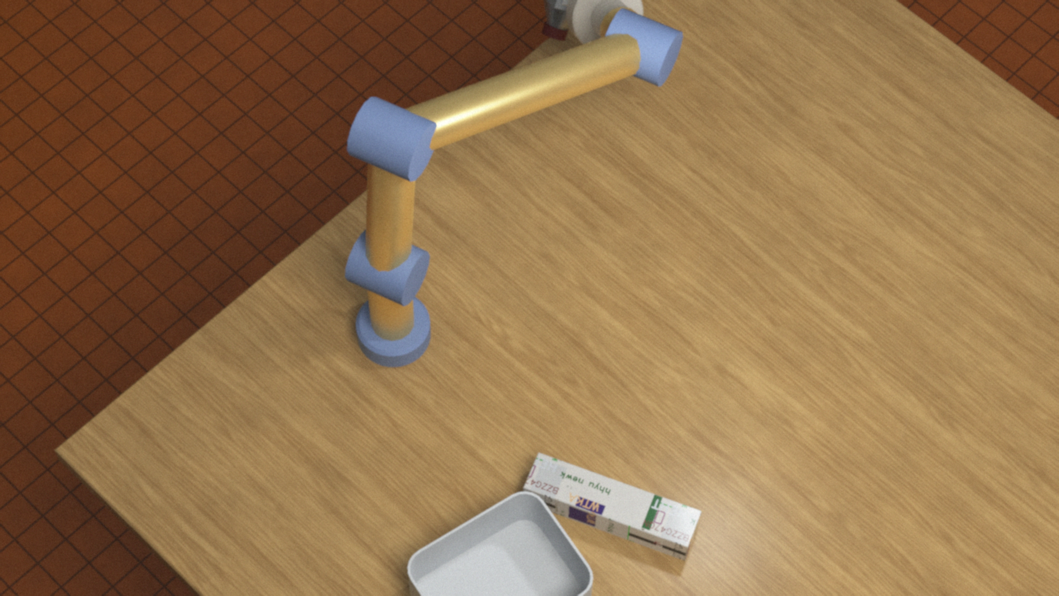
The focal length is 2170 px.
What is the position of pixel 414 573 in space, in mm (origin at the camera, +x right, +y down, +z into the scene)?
(-122, 294, 2315)

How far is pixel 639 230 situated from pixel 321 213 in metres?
1.12

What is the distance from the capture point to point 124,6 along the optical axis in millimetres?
3779

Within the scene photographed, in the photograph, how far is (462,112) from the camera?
7.215ft

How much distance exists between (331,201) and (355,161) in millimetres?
86

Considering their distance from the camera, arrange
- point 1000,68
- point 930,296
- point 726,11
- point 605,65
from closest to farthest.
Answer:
point 605,65
point 930,296
point 726,11
point 1000,68

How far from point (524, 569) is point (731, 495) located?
24.6cm

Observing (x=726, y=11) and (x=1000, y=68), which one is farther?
(x=1000, y=68)

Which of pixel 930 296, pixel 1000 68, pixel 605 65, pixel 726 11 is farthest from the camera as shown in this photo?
pixel 1000 68

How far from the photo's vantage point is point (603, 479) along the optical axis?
7.753 ft

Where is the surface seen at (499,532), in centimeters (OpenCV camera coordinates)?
(-3.3, 25.7, 237.1)

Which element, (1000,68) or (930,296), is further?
(1000,68)

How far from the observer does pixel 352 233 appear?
8.389 feet

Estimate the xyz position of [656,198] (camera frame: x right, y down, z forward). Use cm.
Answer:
(15.1, -11.9, 258.5)

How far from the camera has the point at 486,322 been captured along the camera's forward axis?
8.205 feet

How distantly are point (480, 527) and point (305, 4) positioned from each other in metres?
1.68

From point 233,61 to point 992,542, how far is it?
5.965 feet

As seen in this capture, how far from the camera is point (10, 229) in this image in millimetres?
3557

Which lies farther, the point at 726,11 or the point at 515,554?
the point at 726,11

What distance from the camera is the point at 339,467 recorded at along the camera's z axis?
2410 millimetres

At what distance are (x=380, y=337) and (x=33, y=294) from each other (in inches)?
48.25

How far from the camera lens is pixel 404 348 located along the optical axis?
2.44m

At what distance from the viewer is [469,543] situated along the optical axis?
2348 mm
